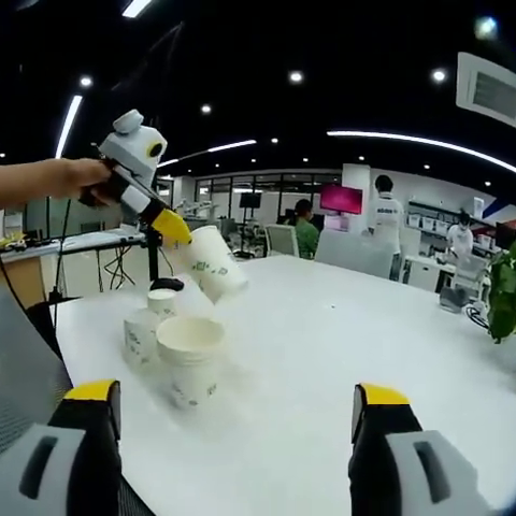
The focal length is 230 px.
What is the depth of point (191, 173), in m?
5.46
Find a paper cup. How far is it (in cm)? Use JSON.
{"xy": [211, 266], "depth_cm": 26.6}
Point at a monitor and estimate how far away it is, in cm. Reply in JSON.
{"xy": [338, 198], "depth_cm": 277.7}
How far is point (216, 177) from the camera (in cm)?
560.5
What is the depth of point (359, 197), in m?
2.69
